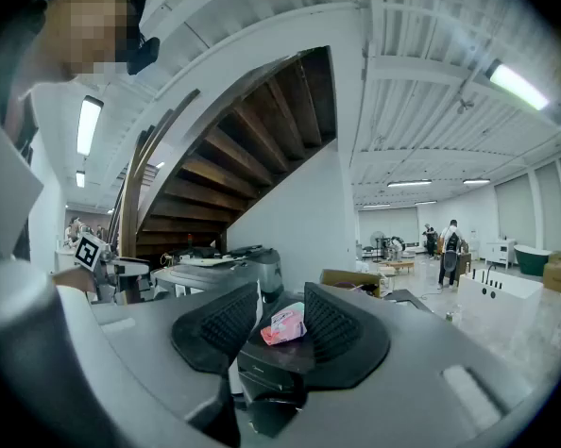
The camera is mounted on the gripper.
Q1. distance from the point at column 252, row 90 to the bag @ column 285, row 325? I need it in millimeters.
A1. Around 1219 millimeters

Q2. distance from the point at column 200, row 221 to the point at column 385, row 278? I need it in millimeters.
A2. Around 2849 millimeters

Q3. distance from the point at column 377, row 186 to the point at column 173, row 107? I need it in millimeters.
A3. Around 4385 millimeters

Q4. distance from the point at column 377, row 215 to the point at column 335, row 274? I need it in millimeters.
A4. Around 5301 millimeters

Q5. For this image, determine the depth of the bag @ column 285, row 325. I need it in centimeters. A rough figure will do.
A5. Around 48 centimeters

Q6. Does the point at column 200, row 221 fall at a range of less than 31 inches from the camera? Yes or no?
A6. No

